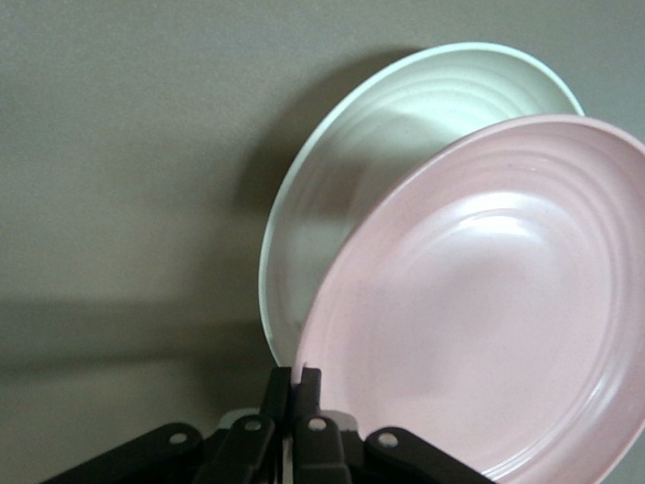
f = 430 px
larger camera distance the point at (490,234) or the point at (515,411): the point at (515,411)
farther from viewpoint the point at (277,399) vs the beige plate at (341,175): the beige plate at (341,175)
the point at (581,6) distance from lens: 8.6 in
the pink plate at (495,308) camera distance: 7.5 in
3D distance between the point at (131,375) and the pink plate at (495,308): 6.6 in
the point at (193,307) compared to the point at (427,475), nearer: the point at (427,475)
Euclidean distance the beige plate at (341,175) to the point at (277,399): 3.9 in
